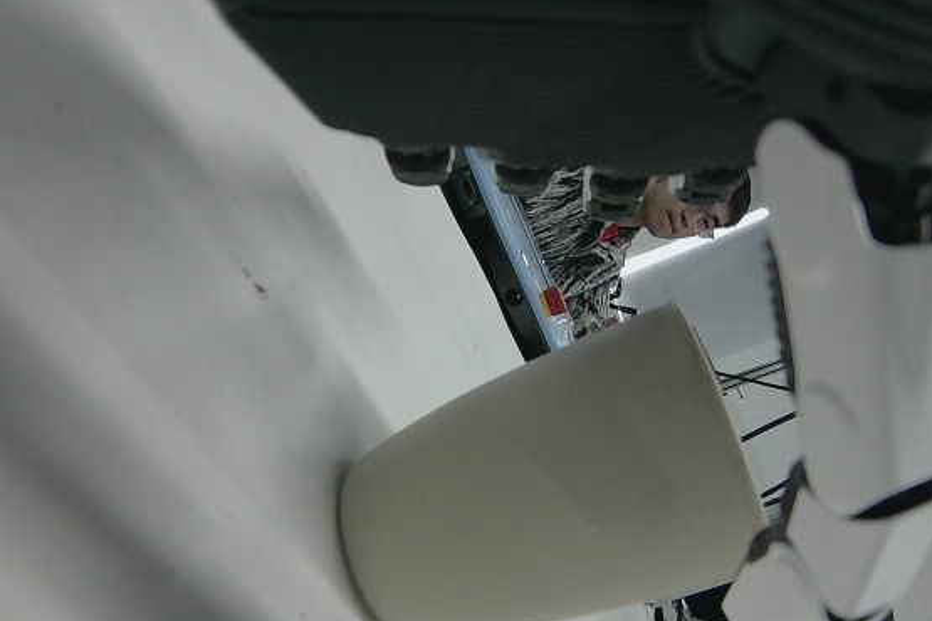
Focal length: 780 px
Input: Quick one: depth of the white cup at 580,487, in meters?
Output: approx. 0.169 m
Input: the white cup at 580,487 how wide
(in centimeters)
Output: approx. 6.0 cm
